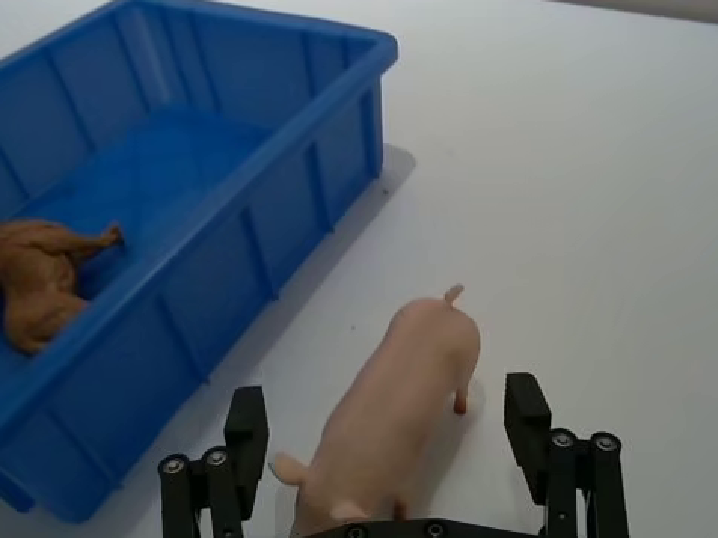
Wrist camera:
Give me the range from the camera to the pale pink pig doll seen at (394, 397). Measure in cm.
=> The pale pink pig doll seen at (394, 397) lies at roughly 16.8 cm from the camera.
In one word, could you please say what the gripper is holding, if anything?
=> Nothing
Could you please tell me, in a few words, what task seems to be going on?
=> Putting toy animals into a bin
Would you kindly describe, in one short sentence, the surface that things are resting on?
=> Things are resting on a plain, smooth white surface.
Which of the point at (328, 64) and the point at (240, 448) is at the front, depth-wise?
=> Between the point at (240, 448) and the point at (328, 64), the nearer to the camera turns out to be the point at (240, 448).
how far between the pale pink pig doll seen at (394, 397) and the point at (107, 505)
Measure in cm.
=> Measured point to point, the pale pink pig doll seen at (394, 397) and the point at (107, 505) are 11.3 cm apart.
